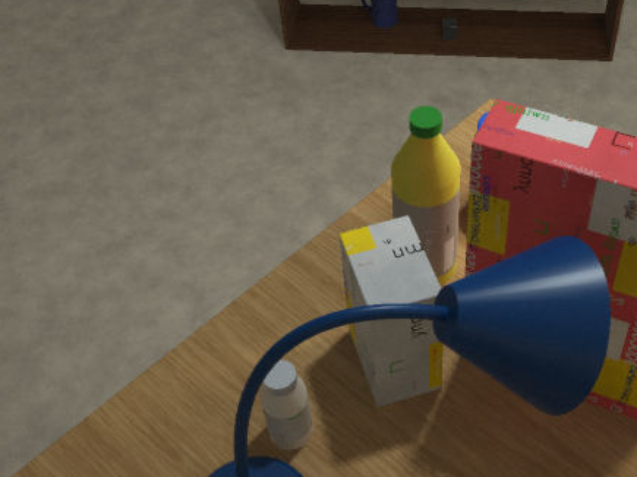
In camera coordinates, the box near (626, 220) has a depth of 27.4 inches.
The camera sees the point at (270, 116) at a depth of 93.1 inches.
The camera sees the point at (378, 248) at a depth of 33.1 inches.
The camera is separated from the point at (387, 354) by 33.3 inches.
